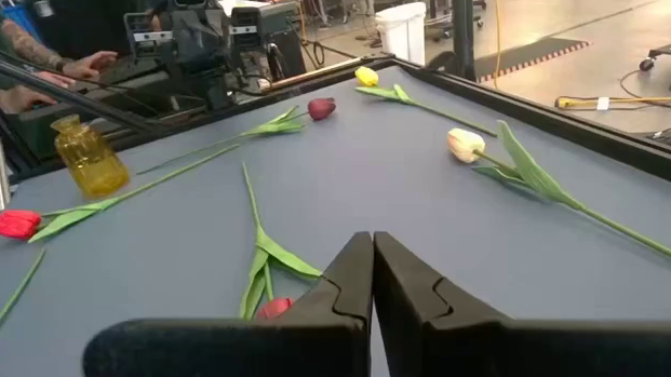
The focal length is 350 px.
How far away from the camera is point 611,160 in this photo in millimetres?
338

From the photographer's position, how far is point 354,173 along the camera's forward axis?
0.42 m

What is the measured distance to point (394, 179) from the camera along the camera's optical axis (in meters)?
0.39

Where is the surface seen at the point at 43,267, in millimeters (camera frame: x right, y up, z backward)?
(-320, -87, -380)

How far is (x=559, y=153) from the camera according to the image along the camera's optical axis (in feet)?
1.20

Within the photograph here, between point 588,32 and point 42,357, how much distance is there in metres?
4.19

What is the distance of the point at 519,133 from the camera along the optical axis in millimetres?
416

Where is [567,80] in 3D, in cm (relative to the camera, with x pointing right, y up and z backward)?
(171.3, 79.7, -251.9)

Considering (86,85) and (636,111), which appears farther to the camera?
(636,111)

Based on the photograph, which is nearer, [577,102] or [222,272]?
[222,272]

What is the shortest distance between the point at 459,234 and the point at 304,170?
21.8 centimetres

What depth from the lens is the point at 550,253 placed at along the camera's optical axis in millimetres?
261

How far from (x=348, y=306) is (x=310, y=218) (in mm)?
298

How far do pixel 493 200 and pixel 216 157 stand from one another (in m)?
0.40

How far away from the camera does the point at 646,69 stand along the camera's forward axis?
237.2 centimetres

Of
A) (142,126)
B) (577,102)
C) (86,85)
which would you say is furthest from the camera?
(577,102)

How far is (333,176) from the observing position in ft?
1.37

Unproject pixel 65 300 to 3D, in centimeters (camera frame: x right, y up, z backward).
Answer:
(-25.5, -10.6, -32.6)

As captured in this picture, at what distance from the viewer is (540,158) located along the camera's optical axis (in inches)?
14.40

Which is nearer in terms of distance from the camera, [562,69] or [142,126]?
[142,126]

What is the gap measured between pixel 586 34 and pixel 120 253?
159.97 inches

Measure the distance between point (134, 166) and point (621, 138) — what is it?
2.155 feet

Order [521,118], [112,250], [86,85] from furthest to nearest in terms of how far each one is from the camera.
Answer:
[86,85]
[521,118]
[112,250]
